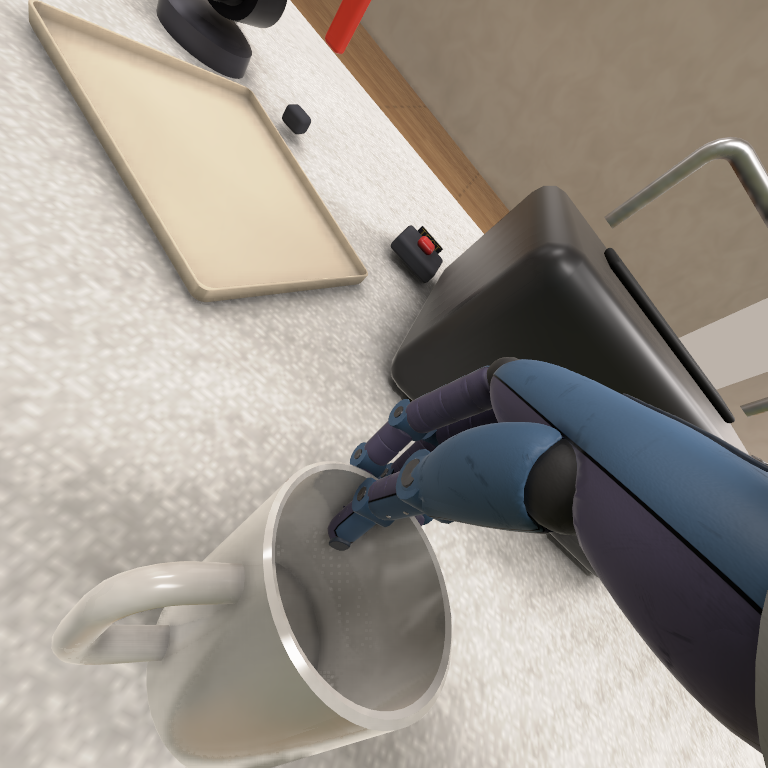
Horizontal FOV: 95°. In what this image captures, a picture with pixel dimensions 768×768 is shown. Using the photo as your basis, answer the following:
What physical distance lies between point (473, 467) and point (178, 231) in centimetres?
32.6

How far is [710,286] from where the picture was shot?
523.6 cm

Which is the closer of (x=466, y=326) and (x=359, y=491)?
(x=359, y=491)

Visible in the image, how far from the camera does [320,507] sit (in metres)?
0.173

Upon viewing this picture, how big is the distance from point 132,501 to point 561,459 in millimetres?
226

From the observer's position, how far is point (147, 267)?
271mm

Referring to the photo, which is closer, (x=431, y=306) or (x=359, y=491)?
(x=359, y=491)

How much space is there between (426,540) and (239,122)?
52.1 cm

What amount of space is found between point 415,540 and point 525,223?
339 millimetres

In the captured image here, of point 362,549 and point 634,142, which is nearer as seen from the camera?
point 362,549

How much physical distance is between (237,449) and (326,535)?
0.106 meters

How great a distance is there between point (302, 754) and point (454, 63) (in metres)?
6.470

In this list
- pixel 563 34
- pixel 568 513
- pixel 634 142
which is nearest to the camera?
pixel 568 513

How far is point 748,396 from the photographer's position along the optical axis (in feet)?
12.747

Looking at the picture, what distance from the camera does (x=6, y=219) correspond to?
0.223m

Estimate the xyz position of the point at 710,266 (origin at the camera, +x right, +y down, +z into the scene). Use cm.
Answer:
(479.4, -172.5, 509.2)

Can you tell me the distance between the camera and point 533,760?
29.2 centimetres

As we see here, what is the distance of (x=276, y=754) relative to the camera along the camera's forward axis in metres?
0.108

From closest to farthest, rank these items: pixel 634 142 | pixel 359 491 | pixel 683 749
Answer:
pixel 359 491
pixel 683 749
pixel 634 142

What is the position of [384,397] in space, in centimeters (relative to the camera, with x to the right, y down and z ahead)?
(0.1, 1.5, 38.0)

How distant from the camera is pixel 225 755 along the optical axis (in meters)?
0.114

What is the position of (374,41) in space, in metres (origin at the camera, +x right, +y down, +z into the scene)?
(-0.132, -4.748, 4.807)

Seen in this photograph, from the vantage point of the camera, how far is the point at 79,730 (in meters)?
0.152
